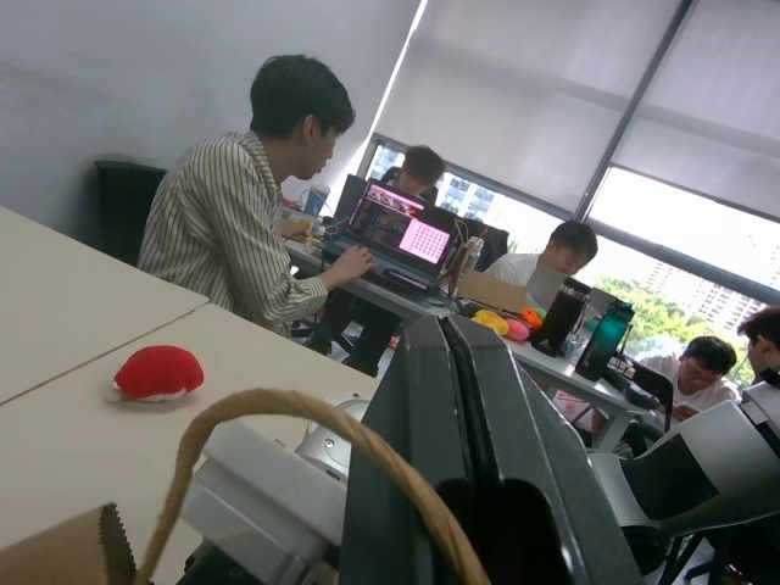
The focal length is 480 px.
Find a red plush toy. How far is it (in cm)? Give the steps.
Pixel: (161, 372)
Edges: (154, 346), (154, 401)
Apparent size = 401 − 346 = 55 px
Actual size ≈ 5.1 cm
Distance from the camera = focal length × actual size ÷ apparent size = 480 × 5.1 ÷ 55 = 44.5 cm
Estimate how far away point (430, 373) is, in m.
0.069
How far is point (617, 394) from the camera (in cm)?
119.4
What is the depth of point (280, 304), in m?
0.956
